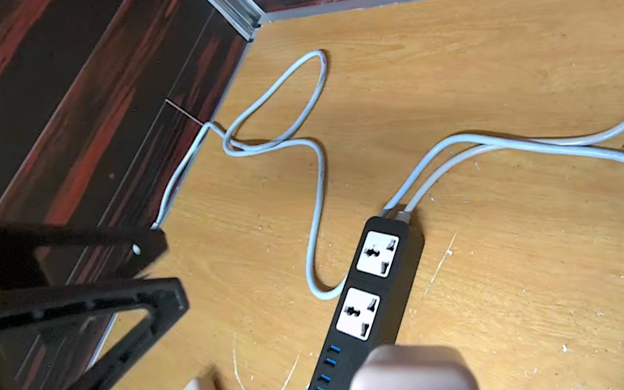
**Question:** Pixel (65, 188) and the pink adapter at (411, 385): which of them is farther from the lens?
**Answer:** pixel (65, 188)

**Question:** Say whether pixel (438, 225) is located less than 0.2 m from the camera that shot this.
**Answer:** No

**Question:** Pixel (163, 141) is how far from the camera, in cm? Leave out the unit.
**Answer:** 74.5

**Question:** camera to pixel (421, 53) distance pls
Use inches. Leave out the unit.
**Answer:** 18.8

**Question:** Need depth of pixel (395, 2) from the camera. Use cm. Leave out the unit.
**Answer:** 54.6

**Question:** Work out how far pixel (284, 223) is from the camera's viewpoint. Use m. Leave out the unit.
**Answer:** 0.511

